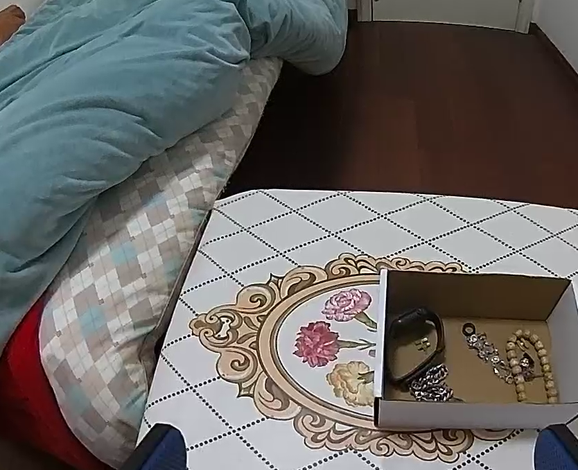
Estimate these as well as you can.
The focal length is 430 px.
Prompt: What's the distance to the spot at [23, 261] from the camera position? Round it.
Response: about 40 centimeters

Prompt: Where in the image do you see the teal duvet, and how far from the camera (in centimeters)?
Response: [28, 179], 40 centimeters

Prompt: 58 centimeters — is the ornate floral medallion at pixel [312, 345] closer than that to the camera? Write 1 for yes and 0 for no.
Response: 1

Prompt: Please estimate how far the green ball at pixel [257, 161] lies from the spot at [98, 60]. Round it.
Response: not visible

